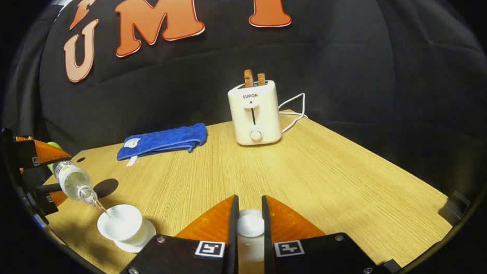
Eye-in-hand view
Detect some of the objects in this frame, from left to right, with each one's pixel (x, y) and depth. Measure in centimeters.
- blue towel: [188, 138], 51.9 cm
- white toaster: [255, 111], 40.2 cm

